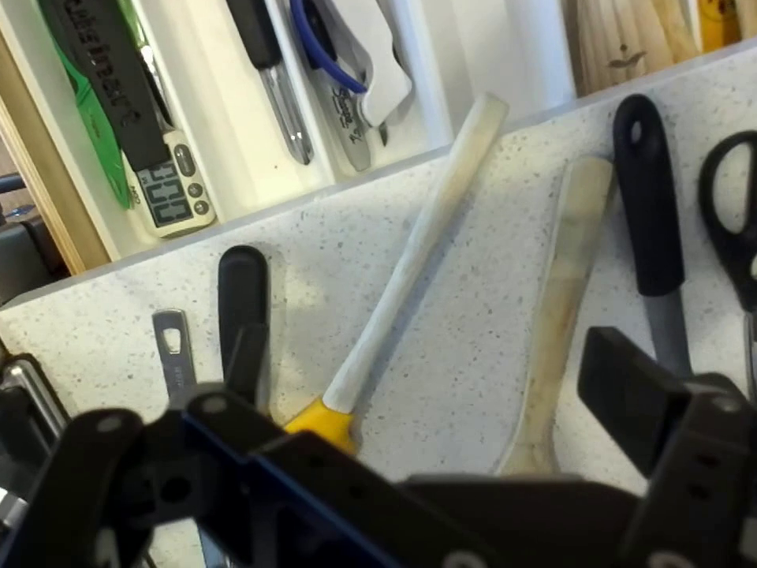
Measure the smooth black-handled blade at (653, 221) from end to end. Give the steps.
Physical size: about 11.7 cm
Edges: (630, 96), (667, 294)
Size in pixels = sqrt((667 - 630)^2 + (294 - 96)^2) = 201 px
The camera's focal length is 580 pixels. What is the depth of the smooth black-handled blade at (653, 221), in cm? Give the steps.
Depth = focal length * physical size / size in pixels = 580 * 11.7 / 201 = 33.8 cm
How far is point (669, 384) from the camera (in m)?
0.126
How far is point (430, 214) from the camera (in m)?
0.333
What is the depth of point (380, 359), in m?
0.378
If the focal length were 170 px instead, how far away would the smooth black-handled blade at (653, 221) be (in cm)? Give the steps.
Depth = focal length * physical size / size in pixels = 170 * 11.7 / 201 = 9.9 cm
